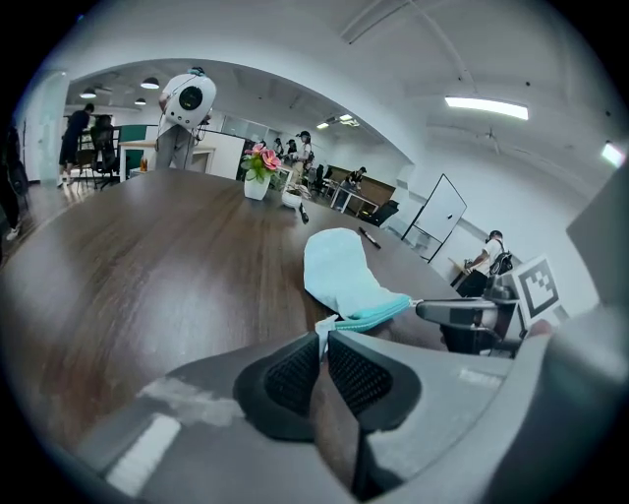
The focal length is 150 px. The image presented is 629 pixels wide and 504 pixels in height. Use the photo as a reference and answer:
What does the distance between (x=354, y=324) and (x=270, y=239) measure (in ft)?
0.636

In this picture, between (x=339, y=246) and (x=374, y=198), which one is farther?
(x=374, y=198)

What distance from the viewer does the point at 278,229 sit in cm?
29.9

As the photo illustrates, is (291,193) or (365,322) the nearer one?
(365,322)

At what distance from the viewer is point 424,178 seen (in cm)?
261.7

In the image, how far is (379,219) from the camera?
3.171 meters

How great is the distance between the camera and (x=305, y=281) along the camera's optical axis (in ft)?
0.654

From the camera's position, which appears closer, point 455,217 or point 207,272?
point 207,272

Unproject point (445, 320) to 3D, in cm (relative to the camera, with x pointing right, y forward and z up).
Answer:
(14.7, 13.5, -7.4)

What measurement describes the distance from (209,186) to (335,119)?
16.293 feet

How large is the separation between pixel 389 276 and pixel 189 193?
0.521 m

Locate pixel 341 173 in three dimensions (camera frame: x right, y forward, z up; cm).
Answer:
(77.4, 481.5, 293.8)

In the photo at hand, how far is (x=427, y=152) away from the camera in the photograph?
8.200 feet

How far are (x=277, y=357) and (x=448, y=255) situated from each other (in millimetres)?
3267

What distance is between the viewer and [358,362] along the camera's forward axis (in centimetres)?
7.2

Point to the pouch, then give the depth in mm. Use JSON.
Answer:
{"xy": [338, 272], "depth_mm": 206}

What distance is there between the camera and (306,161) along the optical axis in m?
2.564

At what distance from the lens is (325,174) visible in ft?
17.064
